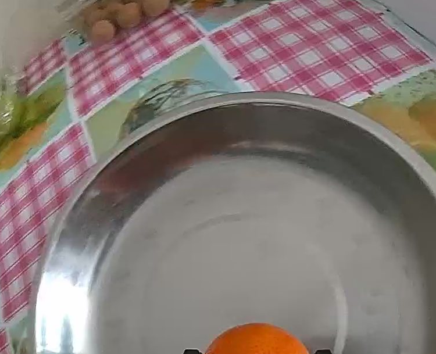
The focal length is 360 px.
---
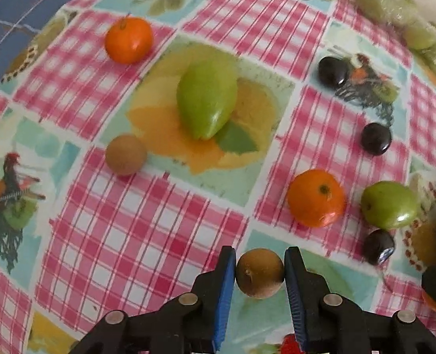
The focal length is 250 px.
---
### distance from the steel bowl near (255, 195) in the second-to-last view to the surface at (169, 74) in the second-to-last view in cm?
A string stretched from the steel bowl near (255, 195) in the second-to-last view to the surface at (169, 74) in the second-to-last view would measure 13.5 cm.

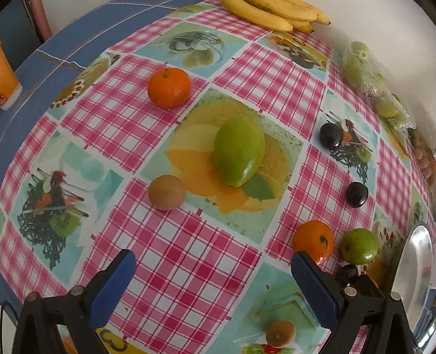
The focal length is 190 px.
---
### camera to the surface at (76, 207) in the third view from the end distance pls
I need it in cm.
Measured from the camera, the surface at (76, 207) in the third view from the end is 20.4 cm away.

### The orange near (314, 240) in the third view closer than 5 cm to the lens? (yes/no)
No

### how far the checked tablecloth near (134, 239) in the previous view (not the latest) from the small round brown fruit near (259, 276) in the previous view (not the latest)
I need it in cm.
The checked tablecloth near (134, 239) in the previous view (not the latest) and the small round brown fruit near (259, 276) in the previous view (not the latest) are 8.3 cm apart.

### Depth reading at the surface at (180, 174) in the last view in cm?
The camera depth at the surface at (180, 174) in the last view is 15.1 cm.

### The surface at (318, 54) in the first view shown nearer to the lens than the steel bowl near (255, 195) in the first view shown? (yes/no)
No

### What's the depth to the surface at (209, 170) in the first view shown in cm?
The distance between the camera and the surface at (209, 170) in the first view shown comes out to 21.6 cm.

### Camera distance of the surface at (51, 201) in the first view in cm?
The camera sees the surface at (51, 201) in the first view at a depth of 26.0 cm.

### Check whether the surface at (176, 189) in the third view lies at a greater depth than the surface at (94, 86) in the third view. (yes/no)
No

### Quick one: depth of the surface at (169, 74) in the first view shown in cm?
The distance from the camera to the surface at (169, 74) in the first view shown is 27.7 cm.

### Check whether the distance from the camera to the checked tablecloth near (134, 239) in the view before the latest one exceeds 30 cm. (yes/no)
No

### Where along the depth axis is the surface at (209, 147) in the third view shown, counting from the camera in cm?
The distance from the camera to the surface at (209, 147) in the third view shown is 16.3 cm.

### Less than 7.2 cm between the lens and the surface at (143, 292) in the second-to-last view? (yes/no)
No

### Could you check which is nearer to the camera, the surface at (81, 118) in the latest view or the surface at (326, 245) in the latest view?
Comparing the surface at (81, 118) in the latest view and the surface at (326, 245) in the latest view, the smaller distance from the camera belongs to the surface at (326, 245) in the latest view.

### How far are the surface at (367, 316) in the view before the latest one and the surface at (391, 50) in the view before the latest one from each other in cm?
From the surface at (367, 316) in the view before the latest one to the surface at (391, 50) in the view before the latest one it is 31.3 cm.

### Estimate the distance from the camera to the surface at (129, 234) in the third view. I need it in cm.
The range from the camera to the surface at (129, 234) in the third view is 12.9 cm.

